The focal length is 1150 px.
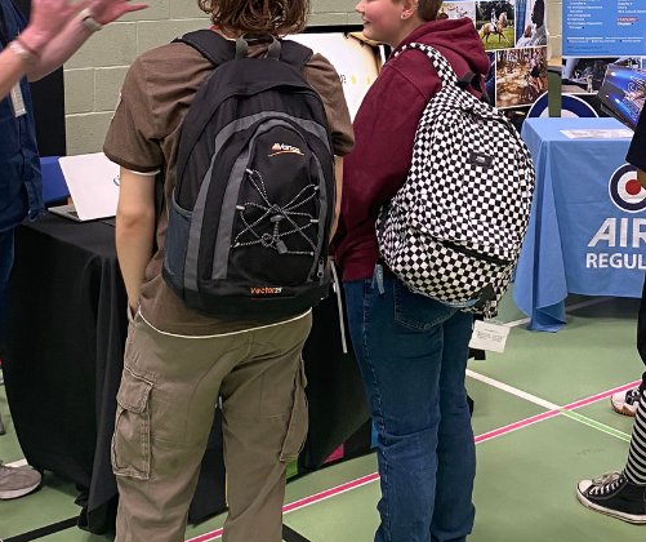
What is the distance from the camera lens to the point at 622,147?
4171 mm

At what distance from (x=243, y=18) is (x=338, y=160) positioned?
0.33 metres

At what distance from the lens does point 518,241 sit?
2132mm

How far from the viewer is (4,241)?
9.18ft

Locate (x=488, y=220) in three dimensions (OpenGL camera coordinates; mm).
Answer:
(303, 93, -2091)

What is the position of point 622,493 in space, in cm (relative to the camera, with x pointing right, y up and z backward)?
(75, -56, -285)

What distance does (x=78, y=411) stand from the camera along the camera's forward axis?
2.89 m

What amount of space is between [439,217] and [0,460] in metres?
1.74

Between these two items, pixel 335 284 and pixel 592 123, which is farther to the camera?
pixel 592 123

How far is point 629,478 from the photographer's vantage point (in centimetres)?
281

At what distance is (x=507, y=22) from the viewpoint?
561 centimetres

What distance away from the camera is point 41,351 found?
3015 mm

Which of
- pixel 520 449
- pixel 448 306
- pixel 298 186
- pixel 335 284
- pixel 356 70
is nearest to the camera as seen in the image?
pixel 298 186

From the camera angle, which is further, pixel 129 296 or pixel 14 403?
pixel 14 403

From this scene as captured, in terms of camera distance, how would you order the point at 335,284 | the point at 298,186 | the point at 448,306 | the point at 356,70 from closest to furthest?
the point at 298,186 → the point at 448,306 → the point at 335,284 → the point at 356,70

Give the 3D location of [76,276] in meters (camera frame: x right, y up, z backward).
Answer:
(-0.59, -0.01, -2.81)

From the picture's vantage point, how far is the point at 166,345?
6.32ft

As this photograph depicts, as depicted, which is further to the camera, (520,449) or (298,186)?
(520,449)

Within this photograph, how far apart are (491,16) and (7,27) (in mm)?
3216

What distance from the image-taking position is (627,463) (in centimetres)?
283

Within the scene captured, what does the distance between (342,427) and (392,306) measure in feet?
3.19

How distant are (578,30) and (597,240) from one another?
1.59 metres

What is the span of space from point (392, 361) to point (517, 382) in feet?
5.58
